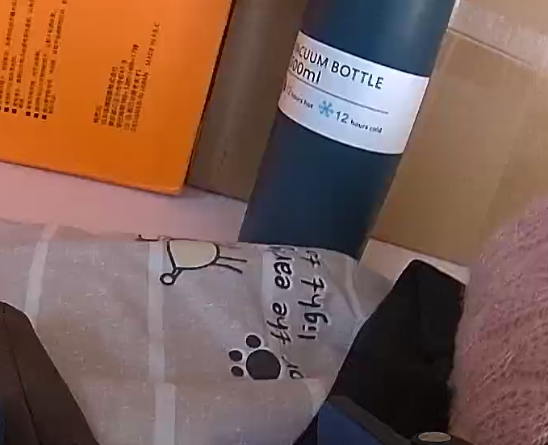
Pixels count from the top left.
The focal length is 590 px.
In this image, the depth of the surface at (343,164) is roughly 27 centimetres.
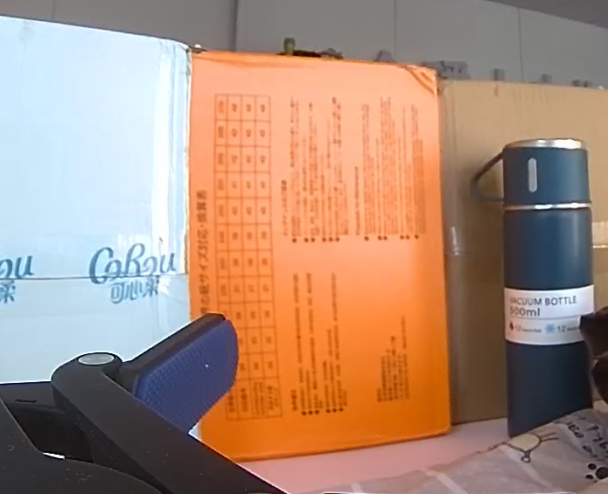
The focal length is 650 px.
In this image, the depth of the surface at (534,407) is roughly 42 centimetres.
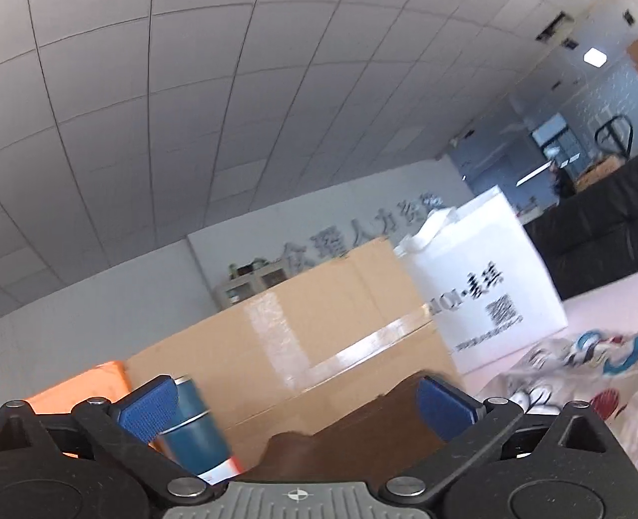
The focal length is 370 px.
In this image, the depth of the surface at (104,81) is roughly 159 centimetres.
